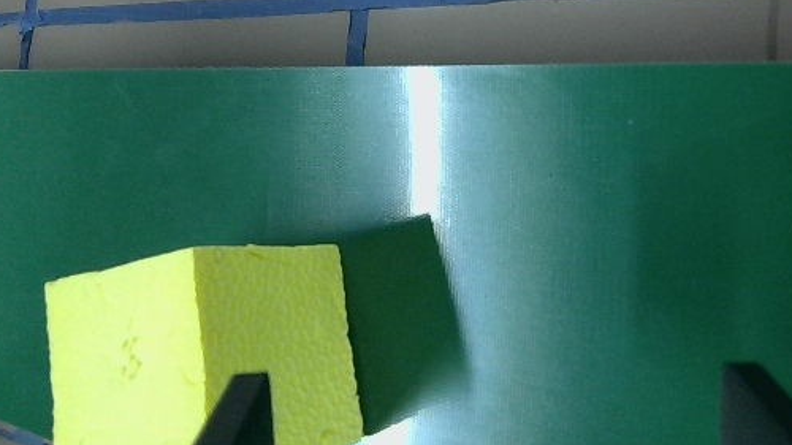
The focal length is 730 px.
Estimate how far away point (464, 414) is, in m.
0.207
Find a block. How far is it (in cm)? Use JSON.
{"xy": [205, 371], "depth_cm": 18.7}
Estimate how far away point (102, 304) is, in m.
0.210
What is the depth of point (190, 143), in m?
0.268
